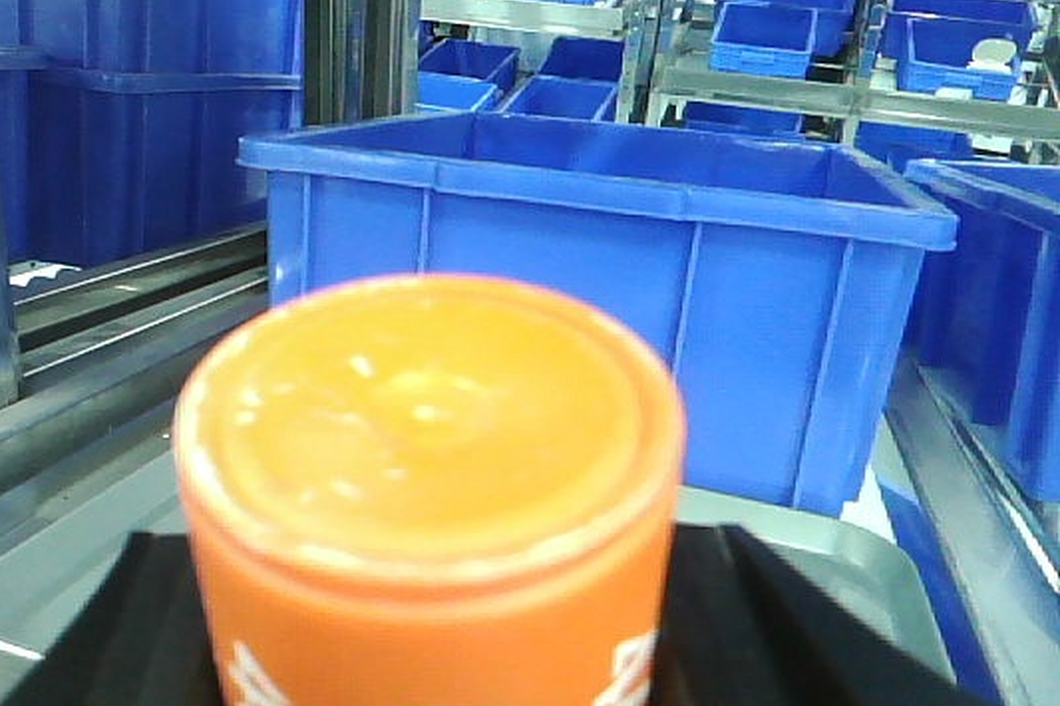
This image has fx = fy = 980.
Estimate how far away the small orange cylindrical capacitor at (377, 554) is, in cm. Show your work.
Actual span ≈ 4.1 cm
Endpoints: (193, 554), (669, 554)
Span in the image = 669 - 193 = 476 px
Distance from the camera = focal length · actual span / span in the image = 980 · 4.1 / 476 = 8.4 cm
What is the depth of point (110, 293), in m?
0.79
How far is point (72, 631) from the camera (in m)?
0.09
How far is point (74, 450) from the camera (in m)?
0.53
